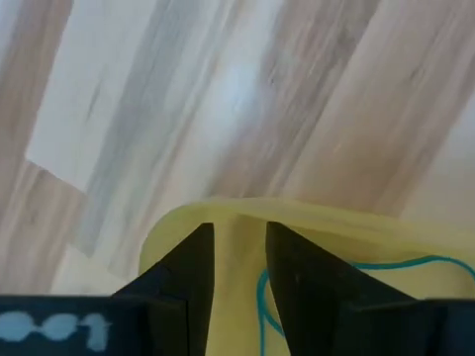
the yellow translucent bin at <365, 237> axial distance ahead of gripper: 15 mm.
the yellow translucent bin at <365, 237> lateral offset relative to the gripper: 51 mm to the right.
in-hand camera vertical offset from the gripper's centerline to the yellow translucent bin at <365, 237>: 9 mm down.
